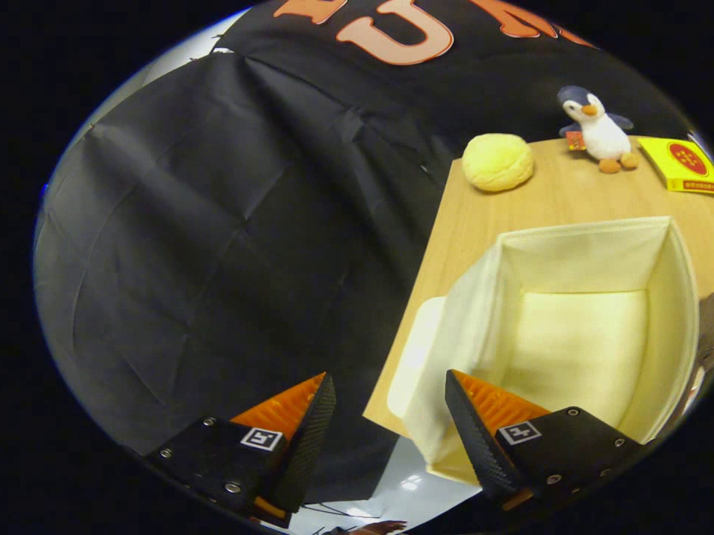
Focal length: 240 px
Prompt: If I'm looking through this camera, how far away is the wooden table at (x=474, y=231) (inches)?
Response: 17.6

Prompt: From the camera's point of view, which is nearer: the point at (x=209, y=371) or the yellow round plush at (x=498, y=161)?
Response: yellow round plush at (x=498, y=161)

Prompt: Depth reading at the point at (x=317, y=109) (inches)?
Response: 25.4

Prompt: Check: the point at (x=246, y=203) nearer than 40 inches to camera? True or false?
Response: True.

